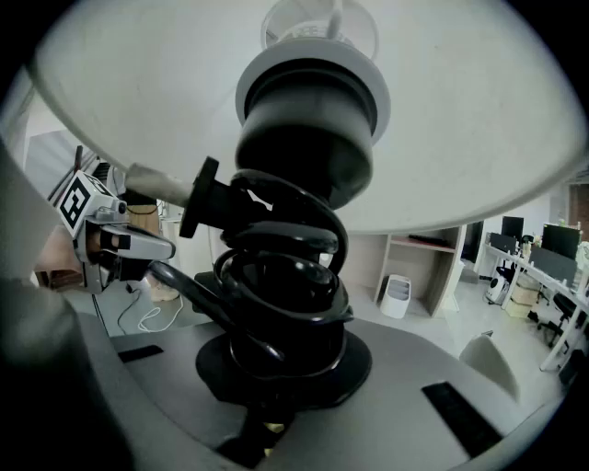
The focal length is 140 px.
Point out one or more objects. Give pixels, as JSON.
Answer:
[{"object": "black socket", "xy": [308, 120]}]

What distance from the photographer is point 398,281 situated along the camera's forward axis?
1.686 feet

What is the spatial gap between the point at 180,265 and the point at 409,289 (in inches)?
59.18

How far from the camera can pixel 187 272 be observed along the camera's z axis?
0.979m

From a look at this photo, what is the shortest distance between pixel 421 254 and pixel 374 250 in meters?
0.221

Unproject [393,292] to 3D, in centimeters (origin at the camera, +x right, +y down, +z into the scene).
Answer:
(41.0, 24.0, 48.5)

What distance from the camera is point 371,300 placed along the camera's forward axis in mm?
548

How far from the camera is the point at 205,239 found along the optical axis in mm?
1062

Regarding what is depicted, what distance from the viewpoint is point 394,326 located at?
390 millimetres

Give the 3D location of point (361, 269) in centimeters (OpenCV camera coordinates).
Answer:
(33.8, 17.7, 66.1)

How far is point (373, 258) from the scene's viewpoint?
620 millimetres

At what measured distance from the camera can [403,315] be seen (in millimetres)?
420

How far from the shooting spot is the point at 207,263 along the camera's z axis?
109.2 cm
